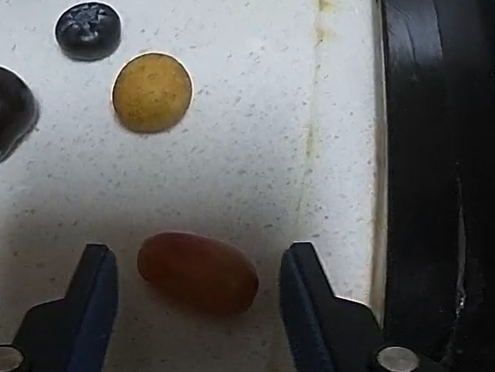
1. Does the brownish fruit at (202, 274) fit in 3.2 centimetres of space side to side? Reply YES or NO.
YES
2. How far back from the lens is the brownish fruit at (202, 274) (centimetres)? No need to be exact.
12 centimetres
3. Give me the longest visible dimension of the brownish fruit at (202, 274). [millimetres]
29 millimetres
